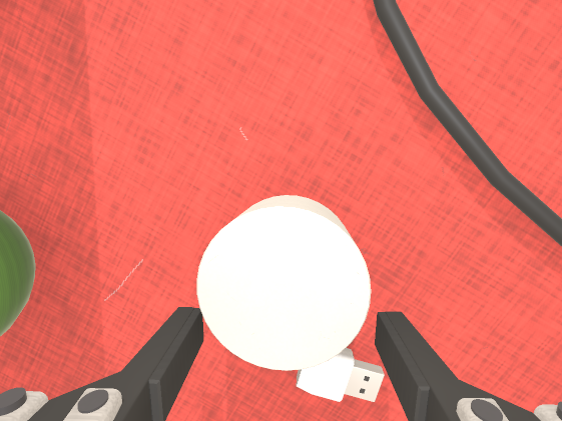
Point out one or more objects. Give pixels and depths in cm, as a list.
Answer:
- plug (342,378): 10.0 cm
- cylinder (284,284): 7.4 cm

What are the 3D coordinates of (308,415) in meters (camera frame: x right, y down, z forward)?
(0.011, 0.082, 0.112)

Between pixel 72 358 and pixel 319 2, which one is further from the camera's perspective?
pixel 72 358

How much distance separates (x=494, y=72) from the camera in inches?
3.44

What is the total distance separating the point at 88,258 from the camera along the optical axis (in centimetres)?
10.9

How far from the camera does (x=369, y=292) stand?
7.3 cm

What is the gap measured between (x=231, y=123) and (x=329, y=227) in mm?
51

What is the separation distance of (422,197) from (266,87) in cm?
6.3

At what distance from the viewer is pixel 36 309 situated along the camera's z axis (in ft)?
0.38

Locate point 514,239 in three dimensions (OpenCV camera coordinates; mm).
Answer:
(79, 10, 95)

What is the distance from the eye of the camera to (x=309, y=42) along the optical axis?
91 mm

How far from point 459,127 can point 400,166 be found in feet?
0.07

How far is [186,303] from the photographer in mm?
109

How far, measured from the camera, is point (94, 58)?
0.10 m

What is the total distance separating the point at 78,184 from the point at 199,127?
0.05m

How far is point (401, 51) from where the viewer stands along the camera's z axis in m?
0.09
